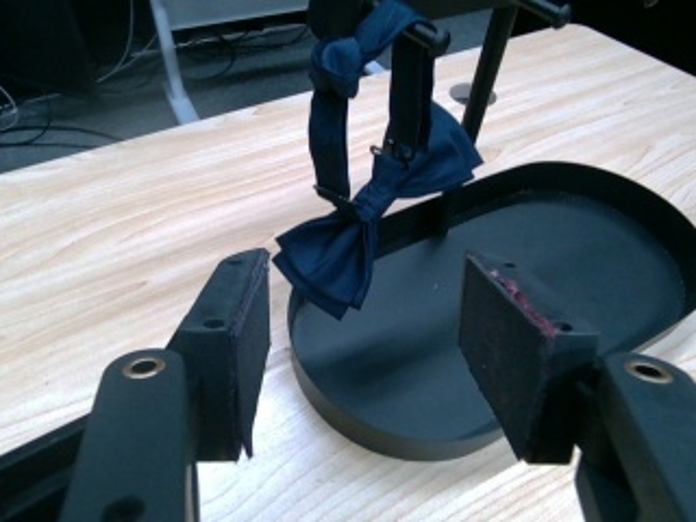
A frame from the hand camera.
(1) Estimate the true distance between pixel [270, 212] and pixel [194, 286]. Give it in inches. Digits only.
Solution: 4
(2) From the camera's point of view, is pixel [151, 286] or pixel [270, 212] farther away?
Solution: pixel [270, 212]
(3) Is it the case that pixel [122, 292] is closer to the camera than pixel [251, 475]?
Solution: no
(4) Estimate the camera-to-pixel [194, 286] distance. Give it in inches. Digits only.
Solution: 13
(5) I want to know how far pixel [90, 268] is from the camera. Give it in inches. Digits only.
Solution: 13
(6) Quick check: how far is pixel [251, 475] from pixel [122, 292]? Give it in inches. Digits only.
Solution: 6
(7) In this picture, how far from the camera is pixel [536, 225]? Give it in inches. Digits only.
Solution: 15
